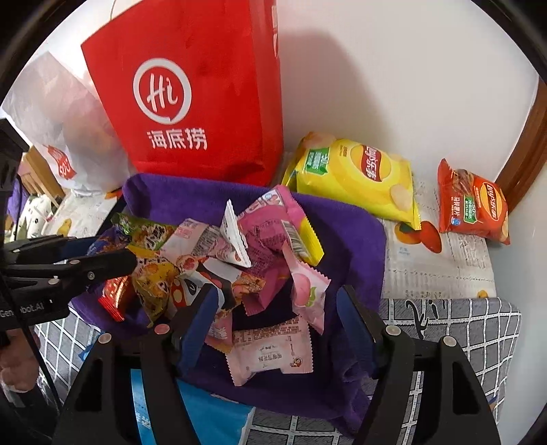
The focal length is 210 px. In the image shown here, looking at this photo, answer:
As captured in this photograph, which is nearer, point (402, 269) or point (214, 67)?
point (214, 67)

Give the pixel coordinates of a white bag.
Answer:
[68, 116]

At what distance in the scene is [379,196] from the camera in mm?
233

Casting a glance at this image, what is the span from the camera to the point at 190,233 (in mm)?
213

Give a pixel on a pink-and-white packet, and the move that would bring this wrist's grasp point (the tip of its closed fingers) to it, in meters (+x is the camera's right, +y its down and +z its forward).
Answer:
(274, 349), offset (-0.004, 0.060, 0.026)

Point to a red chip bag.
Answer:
(475, 205)

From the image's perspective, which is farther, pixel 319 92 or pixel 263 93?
pixel 319 92

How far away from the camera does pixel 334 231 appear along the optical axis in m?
0.224

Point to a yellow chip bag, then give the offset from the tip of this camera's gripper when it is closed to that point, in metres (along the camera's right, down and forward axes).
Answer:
(359, 175), offset (0.099, -0.107, 0.109)

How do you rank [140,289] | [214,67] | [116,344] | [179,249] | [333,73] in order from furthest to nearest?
[333,73]
[179,249]
[140,289]
[214,67]
[116,344]

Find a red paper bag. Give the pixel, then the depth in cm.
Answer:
[205, 103], 16.8 cm

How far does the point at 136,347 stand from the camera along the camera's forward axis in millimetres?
63

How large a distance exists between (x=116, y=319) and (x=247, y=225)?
0.181 m

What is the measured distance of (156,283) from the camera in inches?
6.01

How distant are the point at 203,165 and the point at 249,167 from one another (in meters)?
0.060

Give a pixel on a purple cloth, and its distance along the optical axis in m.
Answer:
(349,233), 0.214 m

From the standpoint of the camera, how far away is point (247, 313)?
16.5cm

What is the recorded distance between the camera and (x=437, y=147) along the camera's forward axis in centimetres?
26.1

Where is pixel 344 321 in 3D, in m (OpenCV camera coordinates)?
(0.035, 0.046, 0.099)

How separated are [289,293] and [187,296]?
0.095 meters

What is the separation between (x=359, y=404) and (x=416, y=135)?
14.39 inches

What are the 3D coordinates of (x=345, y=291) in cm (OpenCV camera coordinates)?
(3.5, 3.0, 10.1)

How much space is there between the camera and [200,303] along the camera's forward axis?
9.3 centimetres
